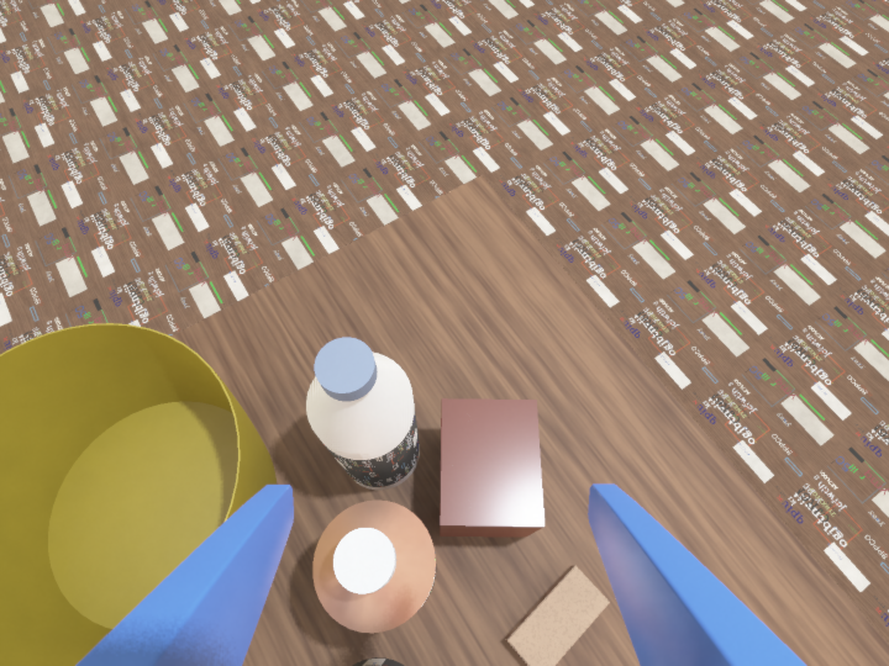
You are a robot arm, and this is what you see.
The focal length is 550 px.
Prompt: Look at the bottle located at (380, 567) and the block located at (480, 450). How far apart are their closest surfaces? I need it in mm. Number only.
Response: 9

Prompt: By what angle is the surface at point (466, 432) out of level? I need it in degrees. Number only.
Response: 0

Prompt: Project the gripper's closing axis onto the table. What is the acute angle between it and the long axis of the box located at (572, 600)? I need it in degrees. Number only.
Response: 42

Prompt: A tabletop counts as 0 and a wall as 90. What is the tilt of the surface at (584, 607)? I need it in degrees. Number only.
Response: 0

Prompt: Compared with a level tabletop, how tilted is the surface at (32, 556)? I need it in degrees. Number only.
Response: 83

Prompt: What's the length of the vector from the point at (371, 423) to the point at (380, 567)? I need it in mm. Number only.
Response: 73

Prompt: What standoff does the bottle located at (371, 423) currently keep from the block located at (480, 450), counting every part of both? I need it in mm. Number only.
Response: 17

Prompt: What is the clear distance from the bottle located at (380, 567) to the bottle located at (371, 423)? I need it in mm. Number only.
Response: 23

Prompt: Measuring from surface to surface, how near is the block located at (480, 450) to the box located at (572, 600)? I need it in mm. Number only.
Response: 37

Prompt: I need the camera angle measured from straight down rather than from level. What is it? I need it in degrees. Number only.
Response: 25

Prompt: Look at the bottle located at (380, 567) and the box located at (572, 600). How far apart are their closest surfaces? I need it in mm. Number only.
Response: 60

